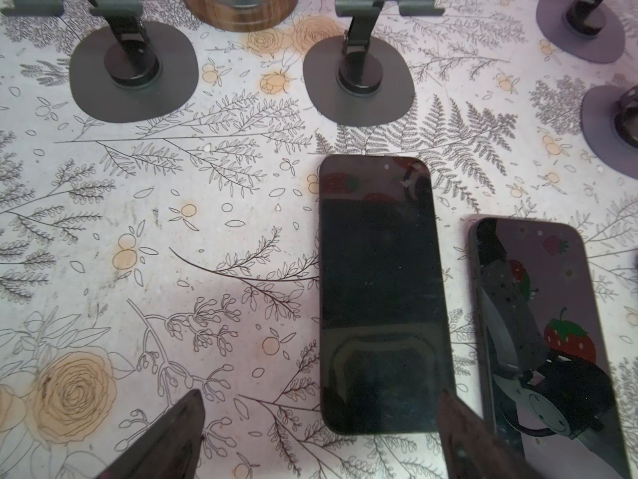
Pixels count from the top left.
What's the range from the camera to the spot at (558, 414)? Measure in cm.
13.7 centimeters.
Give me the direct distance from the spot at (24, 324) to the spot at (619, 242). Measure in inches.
14.3 inches.
